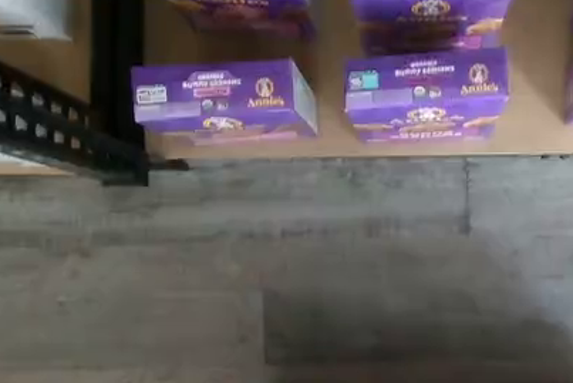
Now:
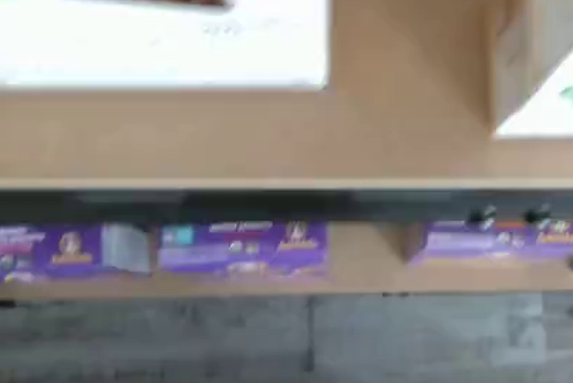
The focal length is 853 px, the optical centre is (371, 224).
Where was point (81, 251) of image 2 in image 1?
[274, 96]
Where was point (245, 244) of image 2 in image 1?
[427, 89]
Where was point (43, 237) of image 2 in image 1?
[239, 82]
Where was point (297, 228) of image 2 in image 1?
[479, 73]
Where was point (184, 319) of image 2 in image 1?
[345, 182]
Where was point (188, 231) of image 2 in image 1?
[373, 76]
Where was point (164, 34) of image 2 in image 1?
out of view
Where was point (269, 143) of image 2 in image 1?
out of view
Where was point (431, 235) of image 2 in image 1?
out of view
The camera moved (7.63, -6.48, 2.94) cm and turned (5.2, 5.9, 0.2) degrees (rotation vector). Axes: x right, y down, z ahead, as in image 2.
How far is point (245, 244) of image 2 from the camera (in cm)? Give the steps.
Match in image 1: (427, 89)
Lens distortion: small
Without the rotation = (427, 89) rotated by (-5.2, -5.9, -0.2) degrees = (339, 168)
Disparity in x = 339 − 245 = 94 px
Pixels from centre = 339 − 371 = -32 px
Depth = (focal length × move right − pixels from centre × move ahead) / disparity = (853 × 7.63 − (-32) × 2.94) / 94 = (6508.39 − (-94.08)) / 94 = 6602.47 / 94 = 70.2 cm
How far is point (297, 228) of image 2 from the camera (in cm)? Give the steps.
Match in image 1: (479, 73)
Lens distortion: small
Without the rotation = (479, 73) rotated by (-5.2, -5.9, -0.2) degrees = (389, 152)
Disparity in x = 389 − 297 = 92 px
Pixels from centre = 389 − 371 = 18 px
Depth = (focal length × move right − pixels from centre × move ahead) / disparity = (853 × 7.63 − 18 × 2.94) / 92 = (6508.39 − 52.92) / 92 = 6455.47 / 92 = 70.2 cm
